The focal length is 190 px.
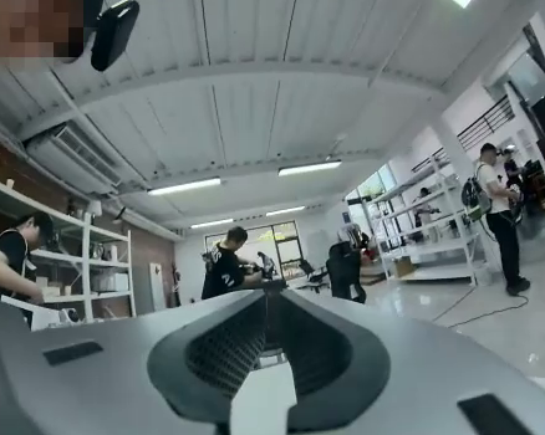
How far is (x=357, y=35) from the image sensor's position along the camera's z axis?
127.5 cm

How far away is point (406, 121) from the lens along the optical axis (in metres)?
2.812

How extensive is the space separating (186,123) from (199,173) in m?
1.197

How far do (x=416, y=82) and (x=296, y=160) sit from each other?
2.359 meters

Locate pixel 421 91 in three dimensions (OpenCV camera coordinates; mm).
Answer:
(2078, -1696, 1851)

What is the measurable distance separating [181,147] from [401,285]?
455.5cm

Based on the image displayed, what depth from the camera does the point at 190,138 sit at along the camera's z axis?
234.8cm

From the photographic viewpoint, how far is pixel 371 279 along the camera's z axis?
4138 millimetres

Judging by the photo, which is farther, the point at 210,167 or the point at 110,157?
the point at 210,167

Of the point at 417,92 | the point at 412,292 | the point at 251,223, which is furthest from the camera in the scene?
the point at 251,223

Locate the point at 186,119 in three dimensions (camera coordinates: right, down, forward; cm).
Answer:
(-107.0, -117.9, 200.4)

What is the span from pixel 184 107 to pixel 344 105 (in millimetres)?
2105

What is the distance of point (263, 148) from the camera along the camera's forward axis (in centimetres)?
296.6

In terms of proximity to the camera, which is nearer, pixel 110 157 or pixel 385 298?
pixel 110 157

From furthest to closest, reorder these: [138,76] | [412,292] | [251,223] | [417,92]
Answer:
[251,223], [412,292], [417,92], [138,76]

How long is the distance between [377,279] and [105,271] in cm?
529.2

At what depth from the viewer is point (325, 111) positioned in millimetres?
2344

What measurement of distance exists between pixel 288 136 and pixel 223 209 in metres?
2.759

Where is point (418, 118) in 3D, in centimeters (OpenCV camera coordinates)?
(262.2, -170.1, 256.8)

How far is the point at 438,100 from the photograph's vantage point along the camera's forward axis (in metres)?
2.094

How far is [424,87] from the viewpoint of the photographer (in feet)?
5.950

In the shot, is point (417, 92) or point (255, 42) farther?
point (417, 92)

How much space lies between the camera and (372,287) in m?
3.679
